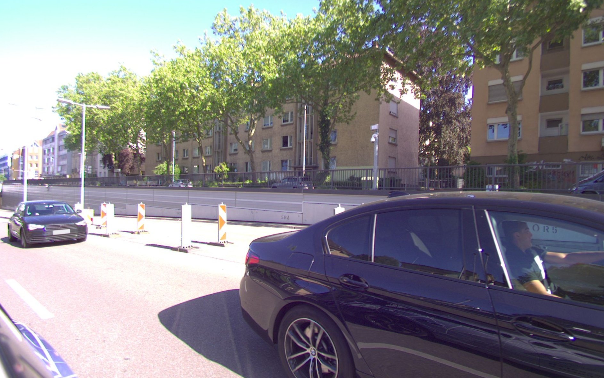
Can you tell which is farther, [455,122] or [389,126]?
[455,122]

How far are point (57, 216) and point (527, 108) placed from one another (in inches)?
1082

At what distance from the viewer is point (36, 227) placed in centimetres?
1017

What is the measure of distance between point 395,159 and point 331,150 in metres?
8.66

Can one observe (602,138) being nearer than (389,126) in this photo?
Yes

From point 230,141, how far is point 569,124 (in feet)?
118

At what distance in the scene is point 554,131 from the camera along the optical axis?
22.8m

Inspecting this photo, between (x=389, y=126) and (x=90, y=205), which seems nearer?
(x=389, y=126)

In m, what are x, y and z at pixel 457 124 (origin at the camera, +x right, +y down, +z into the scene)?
(19.44, -7.90, 40.29)

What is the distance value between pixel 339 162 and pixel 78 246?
25.4 meters

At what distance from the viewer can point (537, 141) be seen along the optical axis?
72.5 ft

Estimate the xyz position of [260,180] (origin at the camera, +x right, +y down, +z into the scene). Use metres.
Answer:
(-5.22, -1.01, 40.14)

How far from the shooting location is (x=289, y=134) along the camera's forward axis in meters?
37.2

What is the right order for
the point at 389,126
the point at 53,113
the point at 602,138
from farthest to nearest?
the point at 53,113 → the point at 389,126 → the point at 602,138

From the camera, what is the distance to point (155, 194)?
94.5ft

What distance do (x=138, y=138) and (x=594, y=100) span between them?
48438 mm

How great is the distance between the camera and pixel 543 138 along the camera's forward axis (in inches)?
861

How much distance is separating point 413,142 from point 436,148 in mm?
5657

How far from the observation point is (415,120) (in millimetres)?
36641

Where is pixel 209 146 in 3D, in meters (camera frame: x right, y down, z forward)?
(-13.89, -6.22, 47.87)

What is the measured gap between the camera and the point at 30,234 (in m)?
10.1

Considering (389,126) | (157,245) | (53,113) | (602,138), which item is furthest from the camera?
(53,113)

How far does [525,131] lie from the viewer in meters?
22.5
